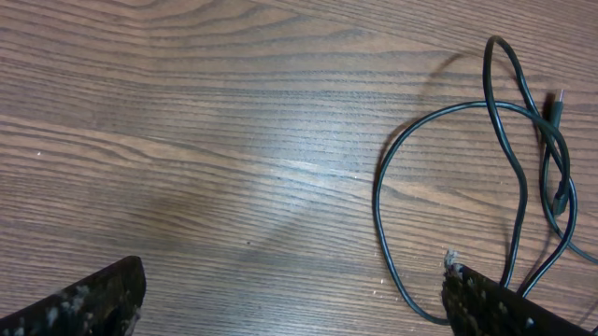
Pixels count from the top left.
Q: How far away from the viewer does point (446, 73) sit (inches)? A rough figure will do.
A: About 10 in
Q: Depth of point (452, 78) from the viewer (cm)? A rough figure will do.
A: About 27 cm
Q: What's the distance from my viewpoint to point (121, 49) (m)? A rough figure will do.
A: About 0.23 m
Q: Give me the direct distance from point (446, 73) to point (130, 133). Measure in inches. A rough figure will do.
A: About 10 in
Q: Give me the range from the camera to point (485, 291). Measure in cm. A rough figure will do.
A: About 8 cm
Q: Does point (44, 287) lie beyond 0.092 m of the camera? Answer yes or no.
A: Yes
